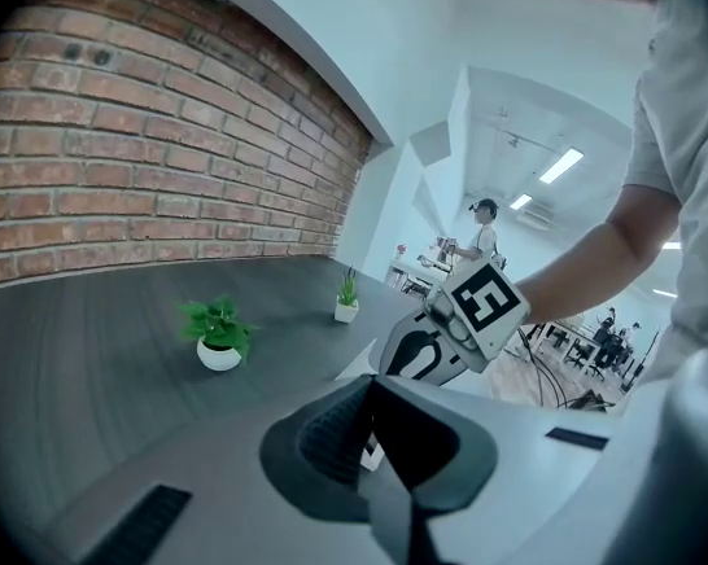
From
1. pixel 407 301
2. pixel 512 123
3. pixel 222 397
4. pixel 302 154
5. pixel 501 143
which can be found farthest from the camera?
pixel 501 143

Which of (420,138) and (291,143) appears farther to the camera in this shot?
(420,138)

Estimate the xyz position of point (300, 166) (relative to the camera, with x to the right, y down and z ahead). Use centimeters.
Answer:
(-19.8, -41.7, 63.4)

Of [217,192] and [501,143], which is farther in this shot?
[501,143]

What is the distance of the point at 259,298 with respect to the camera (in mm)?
433

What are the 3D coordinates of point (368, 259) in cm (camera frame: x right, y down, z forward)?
(7.8, -12.0, 102.5)

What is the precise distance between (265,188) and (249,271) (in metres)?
0.271

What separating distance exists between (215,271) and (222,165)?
0.285 metres

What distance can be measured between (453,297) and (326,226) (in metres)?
0.817

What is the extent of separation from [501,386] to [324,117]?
2.425 metres

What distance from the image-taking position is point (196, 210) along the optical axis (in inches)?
16.68

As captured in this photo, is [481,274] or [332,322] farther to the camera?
[332,322]

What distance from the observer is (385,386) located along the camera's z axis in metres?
0.094

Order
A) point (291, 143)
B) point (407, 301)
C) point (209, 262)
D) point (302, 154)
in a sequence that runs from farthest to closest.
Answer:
point (407, 301) > point (302, 154) > point (291, 143) > point (209, 262)

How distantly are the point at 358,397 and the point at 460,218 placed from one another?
5.056 meters

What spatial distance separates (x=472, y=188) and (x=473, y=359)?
5348 mm

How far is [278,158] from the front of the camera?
550 mm

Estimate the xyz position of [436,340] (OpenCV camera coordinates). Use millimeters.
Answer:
(95, 68, 212)

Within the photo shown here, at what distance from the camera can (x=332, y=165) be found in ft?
2.489

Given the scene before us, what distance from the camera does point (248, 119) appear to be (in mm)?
409

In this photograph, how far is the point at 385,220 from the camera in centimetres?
100.0

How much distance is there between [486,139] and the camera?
2197 millimetres

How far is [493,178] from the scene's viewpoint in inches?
127.52
